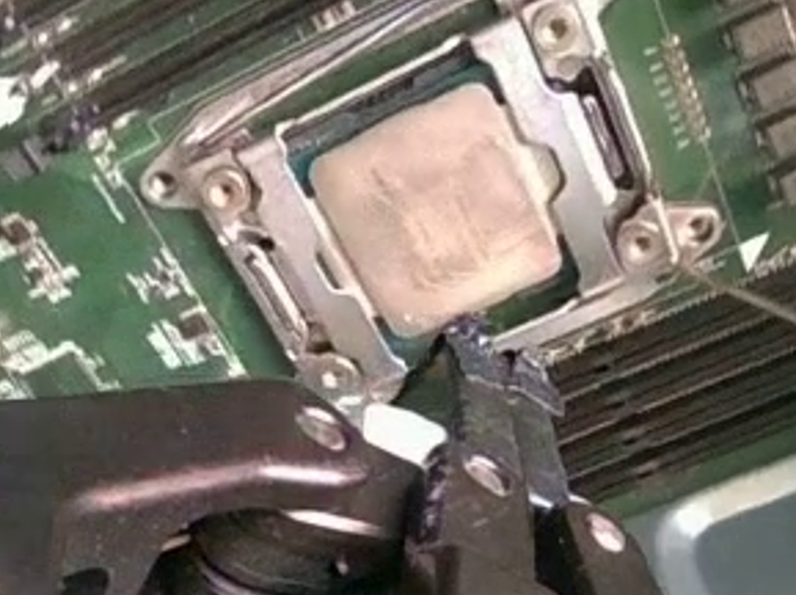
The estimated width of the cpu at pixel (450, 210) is 4.2 cm.
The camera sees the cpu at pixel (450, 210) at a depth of 21.4 cm.
